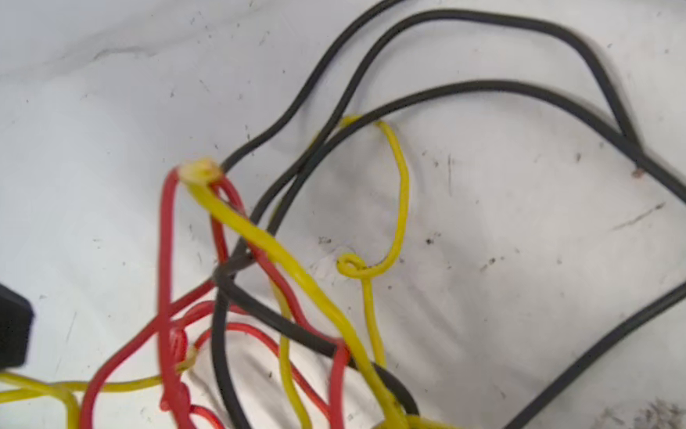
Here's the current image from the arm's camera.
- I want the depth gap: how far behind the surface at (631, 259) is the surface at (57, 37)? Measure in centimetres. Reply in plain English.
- by 19 cm
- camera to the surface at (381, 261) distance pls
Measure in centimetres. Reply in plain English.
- Estimated at 16 cm.
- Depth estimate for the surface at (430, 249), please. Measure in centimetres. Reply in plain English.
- Close to 16 cm.
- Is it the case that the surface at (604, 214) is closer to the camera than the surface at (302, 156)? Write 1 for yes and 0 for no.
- 1
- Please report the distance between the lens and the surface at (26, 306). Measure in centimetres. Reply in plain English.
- Close to 12 cm.
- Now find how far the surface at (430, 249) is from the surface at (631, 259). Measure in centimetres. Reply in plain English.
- My estimate is 6 cm.
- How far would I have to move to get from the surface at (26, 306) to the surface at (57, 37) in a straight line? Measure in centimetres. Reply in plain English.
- Looks like 24 cm.
